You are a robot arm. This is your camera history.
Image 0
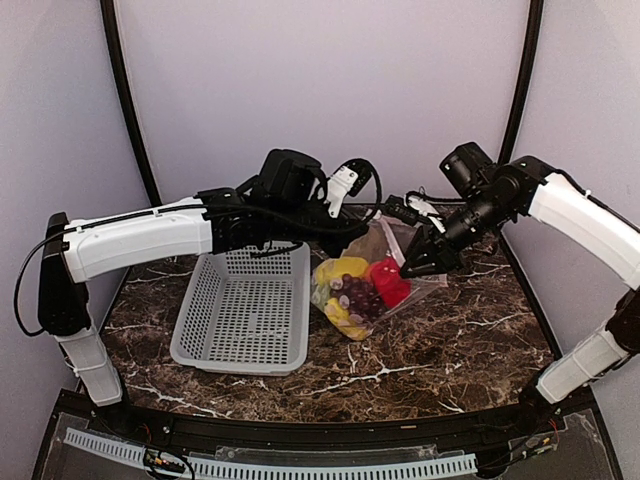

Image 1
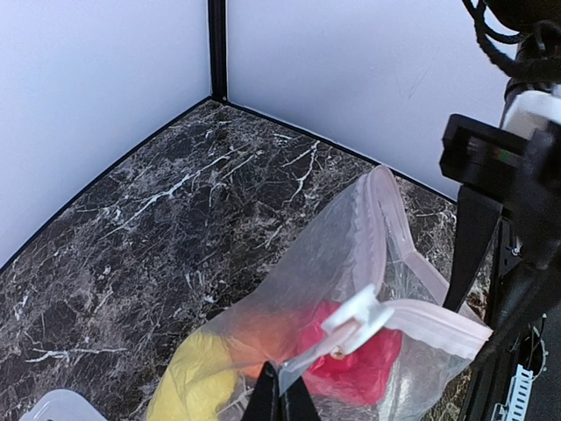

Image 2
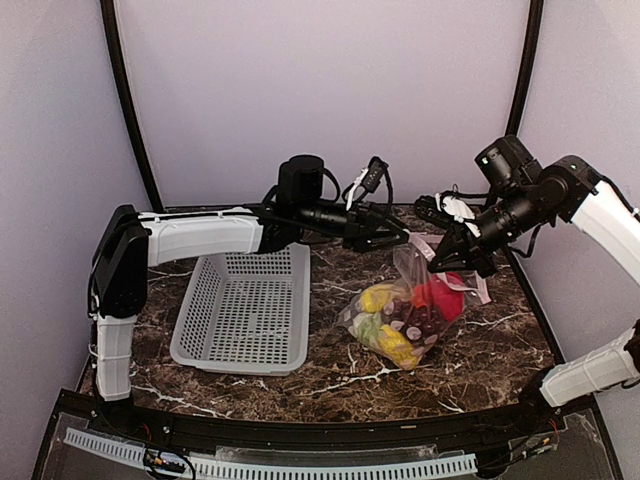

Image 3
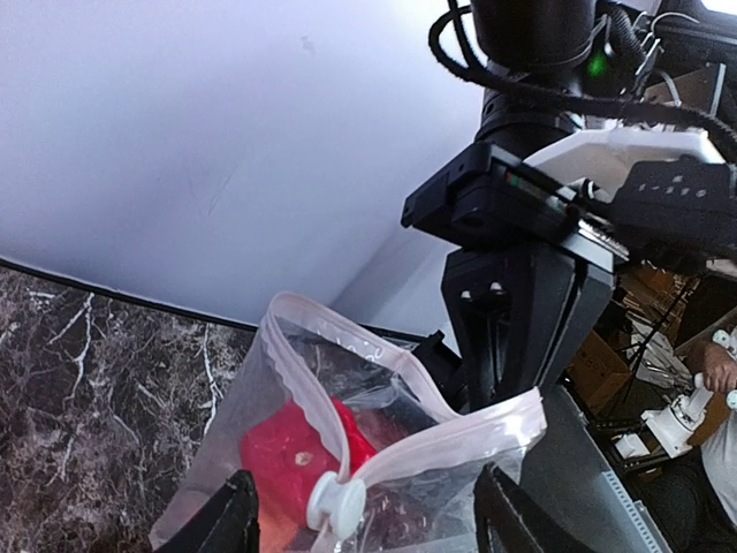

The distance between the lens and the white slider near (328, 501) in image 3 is 86 mm.
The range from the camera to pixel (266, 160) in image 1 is 559 mm.
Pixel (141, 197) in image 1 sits 485 mm from the camera.
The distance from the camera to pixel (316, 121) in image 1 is 675 mm.
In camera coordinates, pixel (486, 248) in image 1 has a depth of 102 mm.
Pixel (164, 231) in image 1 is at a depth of 446 mm.
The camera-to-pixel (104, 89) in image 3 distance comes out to 394 mm.
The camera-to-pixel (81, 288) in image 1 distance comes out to 371 mm.
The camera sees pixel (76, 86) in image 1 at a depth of 405 mm.
